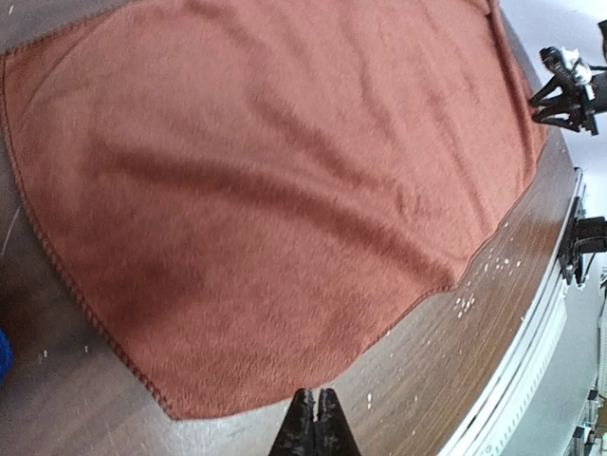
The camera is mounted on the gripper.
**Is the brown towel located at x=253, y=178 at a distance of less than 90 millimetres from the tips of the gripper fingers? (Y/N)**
N.

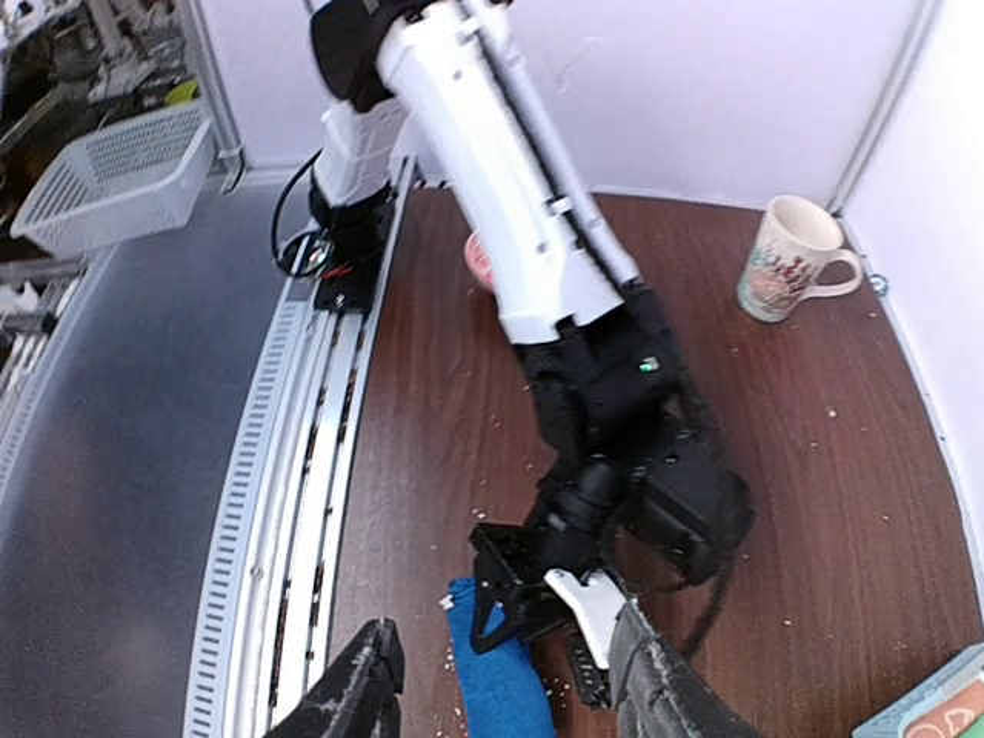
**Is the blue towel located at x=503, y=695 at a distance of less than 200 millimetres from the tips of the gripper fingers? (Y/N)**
N.

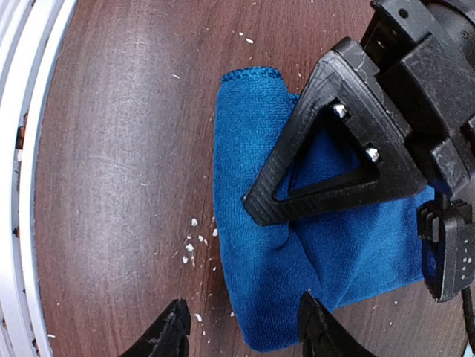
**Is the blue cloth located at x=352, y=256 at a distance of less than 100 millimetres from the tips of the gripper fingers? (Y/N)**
Y.

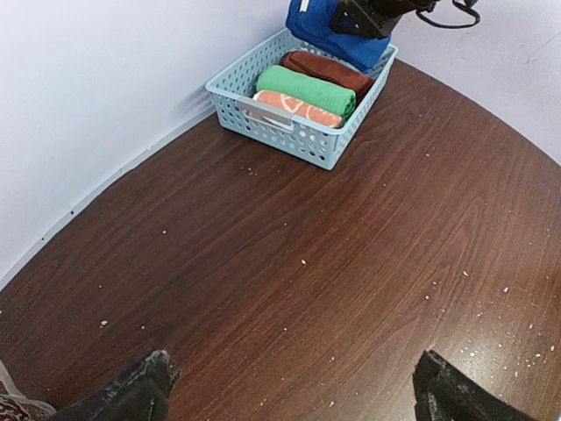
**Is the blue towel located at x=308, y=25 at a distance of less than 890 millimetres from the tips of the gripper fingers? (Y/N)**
Y.

